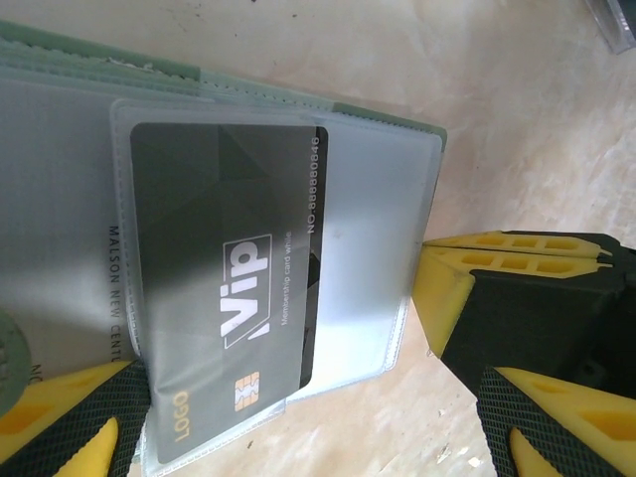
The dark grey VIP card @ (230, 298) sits 1.2 inches from the gripper's fingertips.
